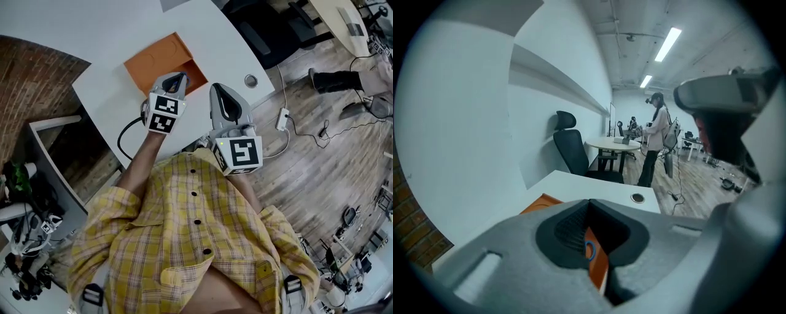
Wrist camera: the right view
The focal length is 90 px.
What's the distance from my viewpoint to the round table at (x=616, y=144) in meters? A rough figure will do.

1.4

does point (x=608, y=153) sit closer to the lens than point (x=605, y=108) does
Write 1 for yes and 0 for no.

0

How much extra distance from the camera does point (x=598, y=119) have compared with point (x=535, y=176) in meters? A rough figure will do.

1.8

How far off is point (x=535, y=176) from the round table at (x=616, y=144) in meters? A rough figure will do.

1.1

